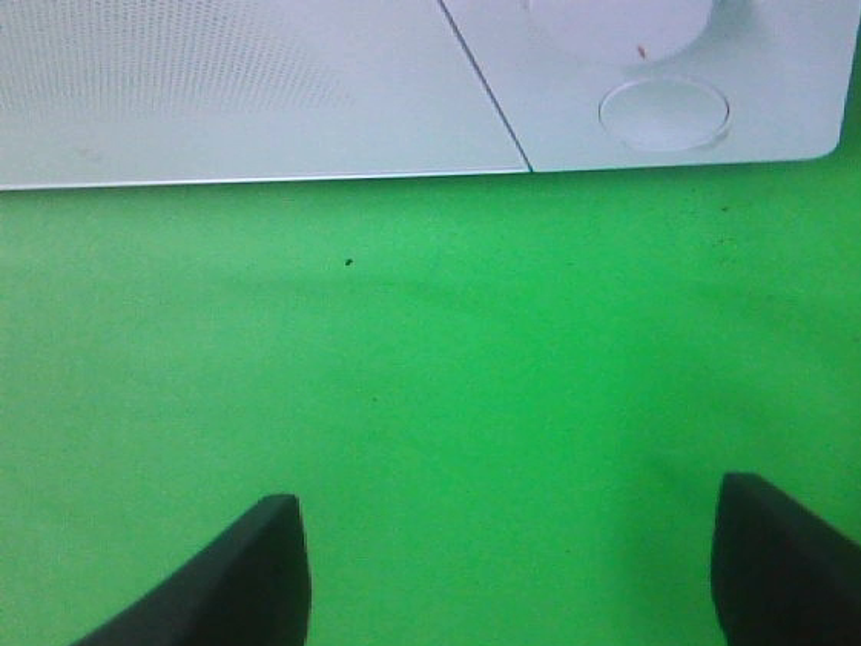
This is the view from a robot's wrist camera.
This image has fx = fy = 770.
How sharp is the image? Somewhat soft and grainy, with blurry fingers.
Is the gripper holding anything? No, there is nothing between the gripper's fingers.
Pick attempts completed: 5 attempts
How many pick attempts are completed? 5 pick attempts have been completed.
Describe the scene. A bright green surface fills most of the view, with a few small dark specks on it. Along the top is a pale grey panel with a perforated area on the left, a dark diagonal seam and round shapes on the right. Two dark, blurry gripper fingers poke in at the bottom corners.
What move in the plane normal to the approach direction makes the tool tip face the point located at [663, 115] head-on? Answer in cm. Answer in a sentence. To point right at the point located at [663, 115], I need to shift 4.3 cm to the right and 5.7 cm up.
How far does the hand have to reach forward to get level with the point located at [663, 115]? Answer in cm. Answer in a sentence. The forward distance from the fingertips along the gripper's pointing direction to the point located at [663, 115] is 9.1 cm.
